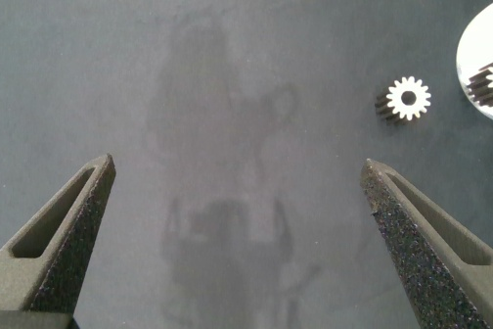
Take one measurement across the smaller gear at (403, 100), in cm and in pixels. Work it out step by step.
Actual size ≈ 4.1 cm
Opposite edges: (389, 86), (418, 116)
Size in pixels = √((418 − 389)² + (116 − 86)²) = 42 px
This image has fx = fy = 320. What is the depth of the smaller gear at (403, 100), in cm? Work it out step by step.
Distance from the camera = focal length × actual size / size in pixels = 320 × 4.1 / 42 = 31.2 cm
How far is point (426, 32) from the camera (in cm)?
33.7
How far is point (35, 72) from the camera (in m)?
0.348
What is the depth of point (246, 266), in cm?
33.1
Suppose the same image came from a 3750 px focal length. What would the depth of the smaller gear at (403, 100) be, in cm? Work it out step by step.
Distance from the camera = focal length × actual size / size in pixels = 3750 × 4.1 / 42 = 366.1 cm
